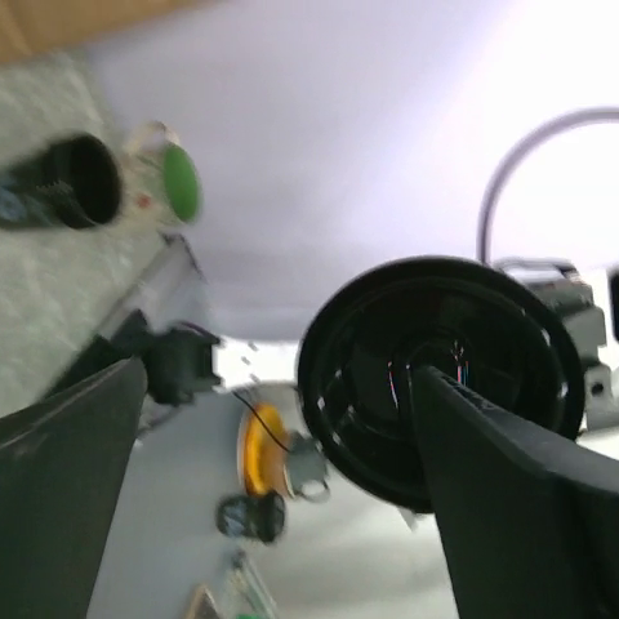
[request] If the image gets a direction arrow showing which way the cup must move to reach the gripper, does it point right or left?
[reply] right
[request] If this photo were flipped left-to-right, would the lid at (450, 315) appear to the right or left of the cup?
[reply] left
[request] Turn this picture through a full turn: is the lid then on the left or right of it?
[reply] right
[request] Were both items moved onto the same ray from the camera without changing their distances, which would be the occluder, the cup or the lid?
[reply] the lid
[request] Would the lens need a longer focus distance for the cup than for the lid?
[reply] yes
